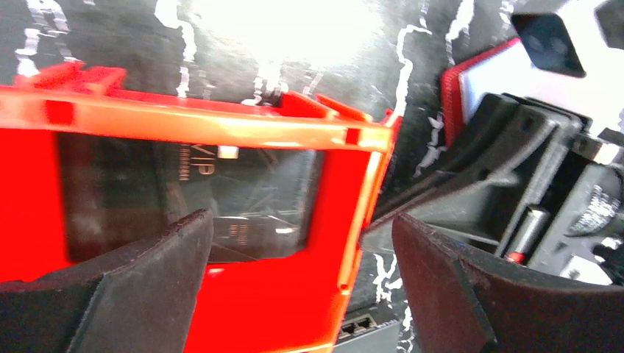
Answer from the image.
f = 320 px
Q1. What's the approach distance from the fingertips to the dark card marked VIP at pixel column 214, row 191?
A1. Approx. 3.4 cm

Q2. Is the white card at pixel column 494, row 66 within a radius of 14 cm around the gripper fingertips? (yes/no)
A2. No

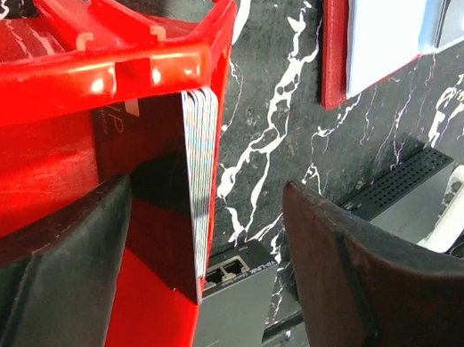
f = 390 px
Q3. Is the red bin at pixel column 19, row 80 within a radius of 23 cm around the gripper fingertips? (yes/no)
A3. Yes

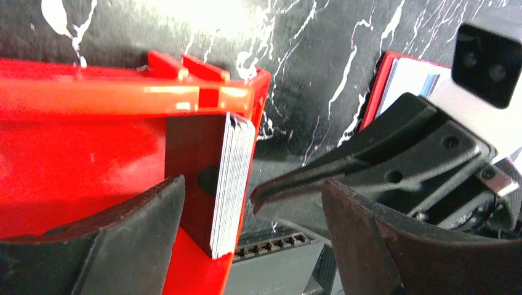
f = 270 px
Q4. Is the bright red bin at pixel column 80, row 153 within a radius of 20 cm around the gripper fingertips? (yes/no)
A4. Yes

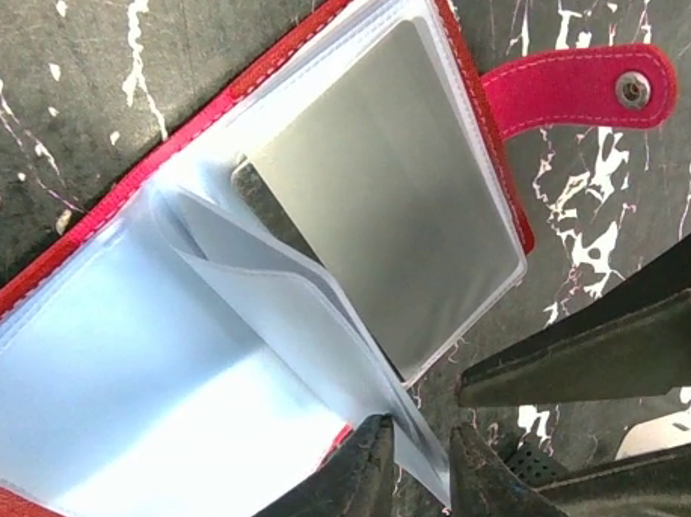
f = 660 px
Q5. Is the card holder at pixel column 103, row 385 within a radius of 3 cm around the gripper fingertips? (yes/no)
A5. No

